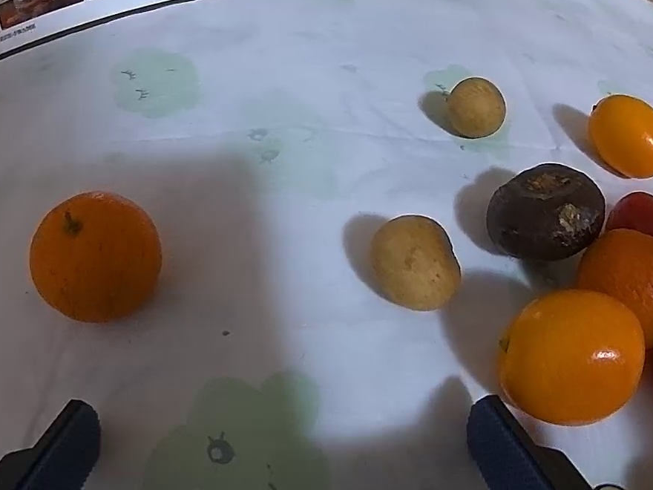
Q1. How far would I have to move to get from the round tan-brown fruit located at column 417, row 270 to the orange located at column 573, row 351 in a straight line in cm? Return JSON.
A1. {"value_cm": 4.7}

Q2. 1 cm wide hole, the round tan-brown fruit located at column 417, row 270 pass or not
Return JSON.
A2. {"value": false}

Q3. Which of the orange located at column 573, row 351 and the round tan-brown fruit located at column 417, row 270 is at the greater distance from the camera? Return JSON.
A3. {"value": "round tan-brown fruit"}

